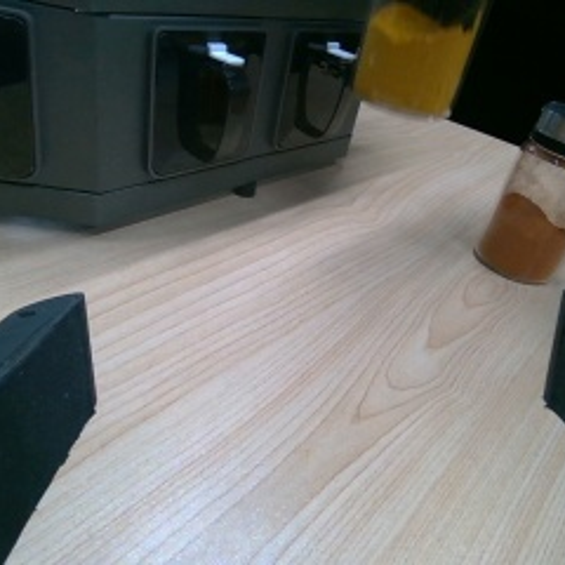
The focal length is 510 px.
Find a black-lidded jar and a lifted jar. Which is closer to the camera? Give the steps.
Black-lidded jar: pixel (556, 194), depth ~ 31.7 cm
Lifted jar: pixel (417, 52), depth ~ 26.0 cm
Comparison: 26.0 < 31.7
Closer to the camera: lifted jar
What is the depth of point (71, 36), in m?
0.242
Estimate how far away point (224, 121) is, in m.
0.293
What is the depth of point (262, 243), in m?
0.348
